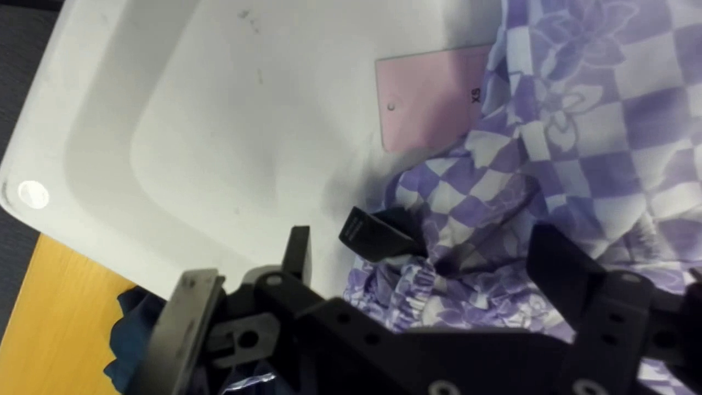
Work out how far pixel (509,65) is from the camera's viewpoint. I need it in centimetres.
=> 14.3 centimetres
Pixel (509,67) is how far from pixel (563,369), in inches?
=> 4.2 inches
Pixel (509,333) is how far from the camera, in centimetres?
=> 9.5 centimetres
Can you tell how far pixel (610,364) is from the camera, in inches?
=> 2.9 inches
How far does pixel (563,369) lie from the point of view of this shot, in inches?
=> 2.9 inches
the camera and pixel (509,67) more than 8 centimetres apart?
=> Yes
